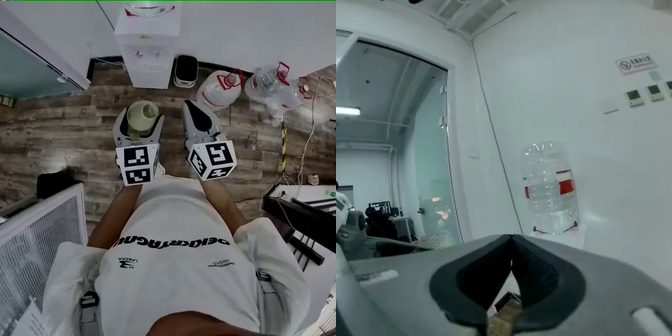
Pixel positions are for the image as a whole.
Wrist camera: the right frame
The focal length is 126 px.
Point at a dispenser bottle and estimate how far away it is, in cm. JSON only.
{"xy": [551, 186], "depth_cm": 53.7}
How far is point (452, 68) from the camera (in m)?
1.03
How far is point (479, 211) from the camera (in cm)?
98.3
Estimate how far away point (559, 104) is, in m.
0.73
